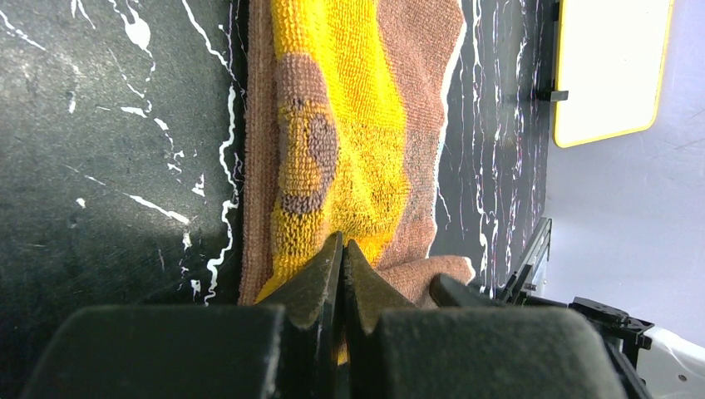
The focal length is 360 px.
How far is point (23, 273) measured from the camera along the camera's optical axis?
0.07 meters

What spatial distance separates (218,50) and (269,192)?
1.76 inches

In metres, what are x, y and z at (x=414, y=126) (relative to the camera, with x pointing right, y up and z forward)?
(0.033, 0.037, 0.172)

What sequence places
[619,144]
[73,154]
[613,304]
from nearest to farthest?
[73,154] → [619,144] → [613,304]

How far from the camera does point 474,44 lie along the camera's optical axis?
0.28 metres

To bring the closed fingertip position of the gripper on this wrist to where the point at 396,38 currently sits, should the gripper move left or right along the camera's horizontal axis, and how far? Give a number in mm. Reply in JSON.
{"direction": "right", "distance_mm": 24}

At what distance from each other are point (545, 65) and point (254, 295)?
558mm

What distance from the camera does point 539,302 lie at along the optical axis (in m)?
0.48

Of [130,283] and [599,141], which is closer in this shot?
[130,283]

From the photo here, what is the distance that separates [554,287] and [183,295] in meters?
0.82

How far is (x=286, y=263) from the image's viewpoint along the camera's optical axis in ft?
0.37

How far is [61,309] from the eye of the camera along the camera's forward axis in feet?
0.26

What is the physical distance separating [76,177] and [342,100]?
0.279 ft

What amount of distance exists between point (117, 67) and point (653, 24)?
0.68 meters

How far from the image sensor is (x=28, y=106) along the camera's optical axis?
0.07 metres

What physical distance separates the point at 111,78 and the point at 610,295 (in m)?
0.85

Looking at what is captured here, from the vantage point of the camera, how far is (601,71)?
49.4 centimetres

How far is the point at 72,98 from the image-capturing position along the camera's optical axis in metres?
0.08

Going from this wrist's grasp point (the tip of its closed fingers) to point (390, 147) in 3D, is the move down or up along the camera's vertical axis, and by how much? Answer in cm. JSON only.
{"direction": "up", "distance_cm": 4.3}

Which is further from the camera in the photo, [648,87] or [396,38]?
[648,87]

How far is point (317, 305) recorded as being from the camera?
0.08 meters

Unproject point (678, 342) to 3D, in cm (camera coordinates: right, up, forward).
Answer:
(35.9, -15.0, 38.4)

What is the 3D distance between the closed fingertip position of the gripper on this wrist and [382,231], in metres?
0.02

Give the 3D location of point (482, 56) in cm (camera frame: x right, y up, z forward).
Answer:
(11.4, 12.2, 29.7)

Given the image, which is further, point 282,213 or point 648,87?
point 648,87

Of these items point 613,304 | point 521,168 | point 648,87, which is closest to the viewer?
point 521,168

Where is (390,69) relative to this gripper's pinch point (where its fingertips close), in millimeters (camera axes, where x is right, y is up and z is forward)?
(21, 76, 5)
